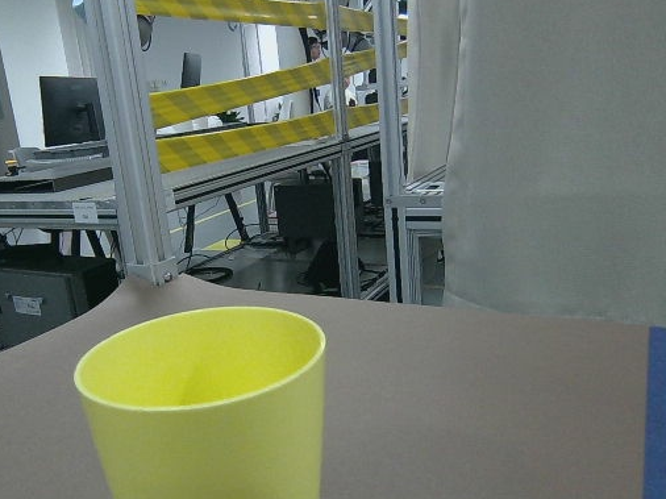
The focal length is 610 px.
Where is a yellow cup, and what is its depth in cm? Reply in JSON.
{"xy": [207, 443], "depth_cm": 17.1}
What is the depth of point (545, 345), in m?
0.380
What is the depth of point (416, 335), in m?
0.419
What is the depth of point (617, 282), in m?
0.897
